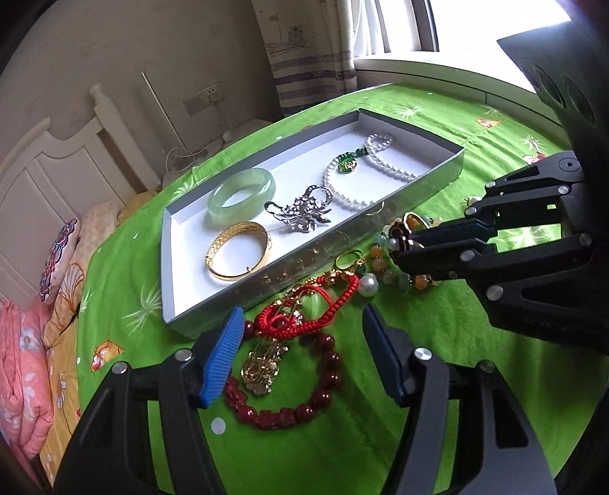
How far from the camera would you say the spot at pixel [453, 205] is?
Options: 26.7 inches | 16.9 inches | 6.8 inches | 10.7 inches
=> 6.8 inches
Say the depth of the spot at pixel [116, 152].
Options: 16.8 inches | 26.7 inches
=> 26.7 inches
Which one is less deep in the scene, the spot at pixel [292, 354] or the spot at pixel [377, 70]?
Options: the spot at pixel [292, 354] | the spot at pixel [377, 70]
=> the spot at pixel [292, 354]
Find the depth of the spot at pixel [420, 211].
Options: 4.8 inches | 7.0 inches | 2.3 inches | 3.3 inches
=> 7.0 inches
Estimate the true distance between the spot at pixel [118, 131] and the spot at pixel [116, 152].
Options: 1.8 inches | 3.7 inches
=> 3.7 inches
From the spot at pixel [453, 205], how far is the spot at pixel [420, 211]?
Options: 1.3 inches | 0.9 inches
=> 1.3 inches
